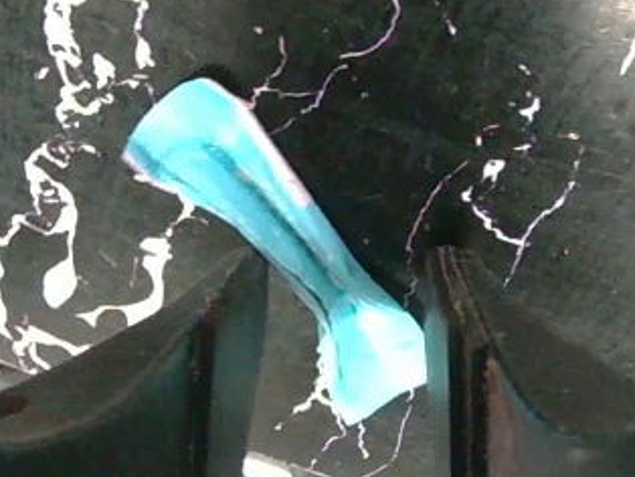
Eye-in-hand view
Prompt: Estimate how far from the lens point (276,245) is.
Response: roughly 146 millimetres

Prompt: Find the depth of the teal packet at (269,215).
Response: roughly 144 millimetres

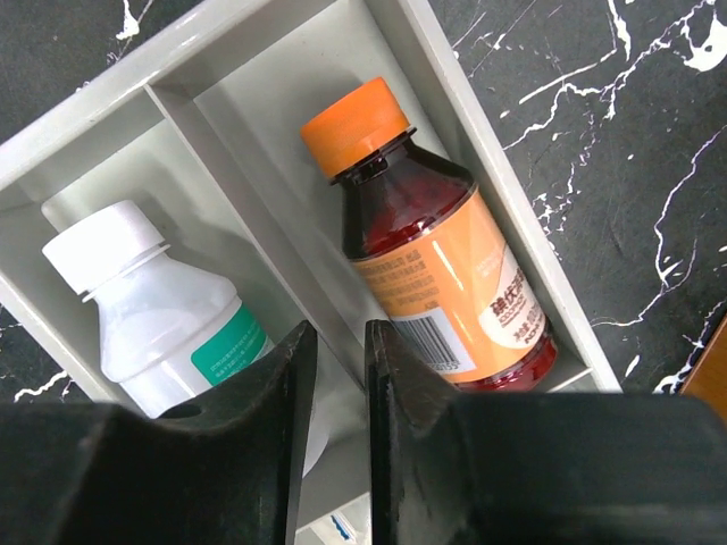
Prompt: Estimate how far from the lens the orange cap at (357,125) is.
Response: roughly 115 millimetres

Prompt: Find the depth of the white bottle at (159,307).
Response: roughly 124 millimetres

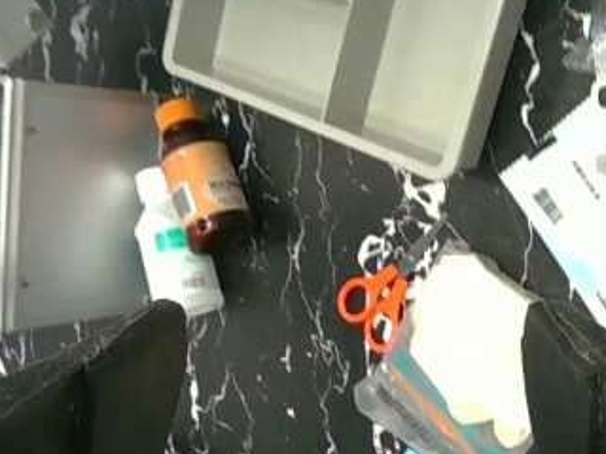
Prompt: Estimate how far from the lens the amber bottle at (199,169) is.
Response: roughly 467 millimetres

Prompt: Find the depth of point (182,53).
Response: roughly 491 millimetres

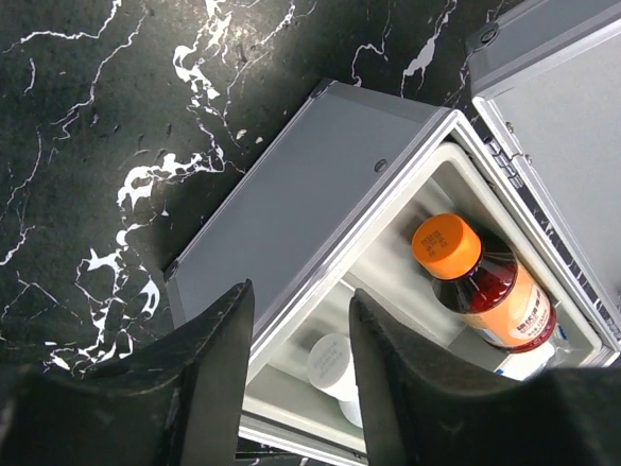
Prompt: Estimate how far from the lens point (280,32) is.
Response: roughly 228 millimetres

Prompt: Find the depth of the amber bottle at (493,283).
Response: roughly 200 millimetres

